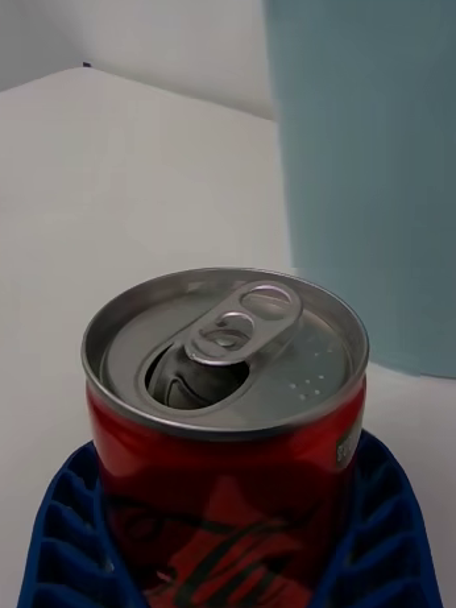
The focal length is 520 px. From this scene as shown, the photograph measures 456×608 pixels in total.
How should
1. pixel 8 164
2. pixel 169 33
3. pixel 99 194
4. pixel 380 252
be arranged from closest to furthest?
pixel 380 252, pixel 99 194, pixel 8 164, pixel 169 33

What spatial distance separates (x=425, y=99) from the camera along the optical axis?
149 mm

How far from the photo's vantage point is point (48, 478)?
0.715 feet

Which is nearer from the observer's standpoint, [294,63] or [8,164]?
[294,63]

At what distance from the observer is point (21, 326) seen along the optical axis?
29.5cm

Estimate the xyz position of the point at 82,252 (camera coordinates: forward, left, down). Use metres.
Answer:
(0.343, 0.097, -0.034)

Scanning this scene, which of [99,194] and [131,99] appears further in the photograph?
[131,99]

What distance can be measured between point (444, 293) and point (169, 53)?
46.7 centimetres

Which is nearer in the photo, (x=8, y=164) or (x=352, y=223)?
(x=352, y=223)

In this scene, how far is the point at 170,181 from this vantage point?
0.40m

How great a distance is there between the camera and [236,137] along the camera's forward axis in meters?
0.45

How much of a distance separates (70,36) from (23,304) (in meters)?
0.56

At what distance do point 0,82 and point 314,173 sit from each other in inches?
43.37

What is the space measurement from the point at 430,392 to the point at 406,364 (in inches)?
0.58

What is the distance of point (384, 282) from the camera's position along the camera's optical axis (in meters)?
0.20

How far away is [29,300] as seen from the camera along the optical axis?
0.31 m

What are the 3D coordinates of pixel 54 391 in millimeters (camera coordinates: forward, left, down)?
(254, 84, 42)

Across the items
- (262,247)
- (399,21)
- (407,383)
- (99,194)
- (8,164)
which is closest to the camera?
(399,21)

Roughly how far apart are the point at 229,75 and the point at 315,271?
329mm

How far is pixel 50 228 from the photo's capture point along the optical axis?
373mm

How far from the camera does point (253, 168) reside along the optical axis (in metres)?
0.40

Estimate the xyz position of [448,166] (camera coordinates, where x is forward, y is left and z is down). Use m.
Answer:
(0.160, -0.069, -0.043)

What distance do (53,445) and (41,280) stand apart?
0.13 m
